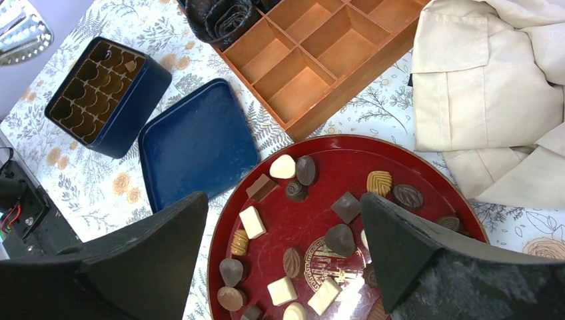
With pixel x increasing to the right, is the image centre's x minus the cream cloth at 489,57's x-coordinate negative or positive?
negative

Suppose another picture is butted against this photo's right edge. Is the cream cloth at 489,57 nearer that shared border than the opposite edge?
yes

